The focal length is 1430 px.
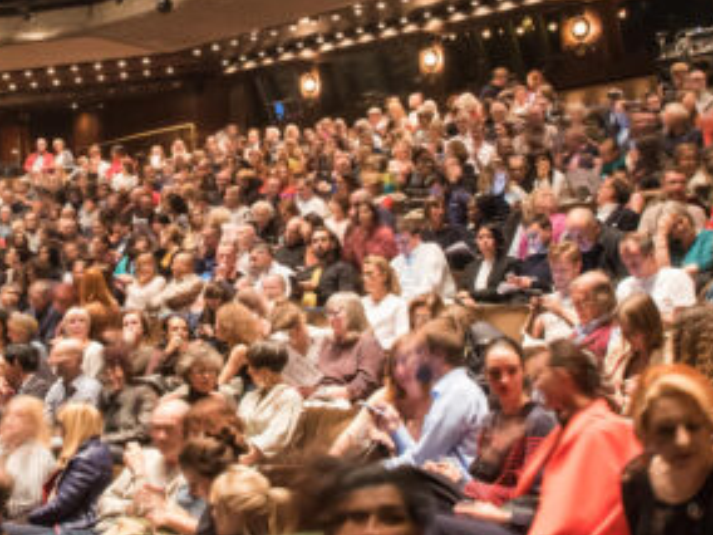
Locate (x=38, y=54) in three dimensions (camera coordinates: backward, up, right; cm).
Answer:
(-2331, 356, -531)

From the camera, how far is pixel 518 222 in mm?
9954

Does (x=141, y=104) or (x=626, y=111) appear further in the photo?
(x=141, y=104)

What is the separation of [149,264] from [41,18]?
430 inches

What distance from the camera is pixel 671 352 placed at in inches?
205

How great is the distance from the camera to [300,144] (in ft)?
52.2

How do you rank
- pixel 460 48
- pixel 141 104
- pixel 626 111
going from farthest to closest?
pixel 141 104, pixel 460 48, pixel 626 111

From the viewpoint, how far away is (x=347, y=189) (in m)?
12.0

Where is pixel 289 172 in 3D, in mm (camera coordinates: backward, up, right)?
(-14071, 941, -674)

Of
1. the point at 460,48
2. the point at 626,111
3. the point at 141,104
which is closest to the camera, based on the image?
the point at 626,111

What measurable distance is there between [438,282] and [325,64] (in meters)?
13.8

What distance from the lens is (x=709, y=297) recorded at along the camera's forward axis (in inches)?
259

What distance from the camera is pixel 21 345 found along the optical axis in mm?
8659

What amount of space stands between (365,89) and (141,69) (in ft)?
15.9

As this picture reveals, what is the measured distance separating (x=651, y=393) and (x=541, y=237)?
6022 mm

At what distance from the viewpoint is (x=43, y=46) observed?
895 inches

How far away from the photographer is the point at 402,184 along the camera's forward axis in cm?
1236

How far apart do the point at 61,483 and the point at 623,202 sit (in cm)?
457

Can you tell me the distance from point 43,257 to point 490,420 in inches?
339

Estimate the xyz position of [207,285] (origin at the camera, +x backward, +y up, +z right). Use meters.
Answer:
(-9.50, -0.12, -1.01)

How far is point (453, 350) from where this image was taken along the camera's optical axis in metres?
5.40
